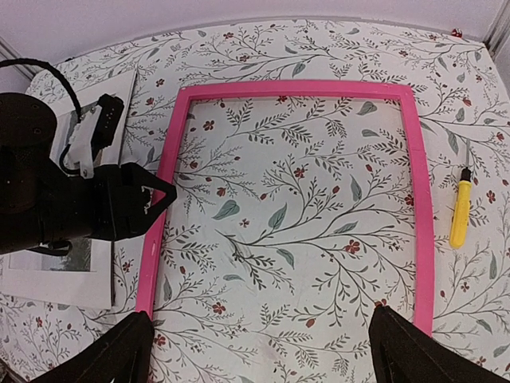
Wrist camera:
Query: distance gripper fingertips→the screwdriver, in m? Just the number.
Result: 0.284
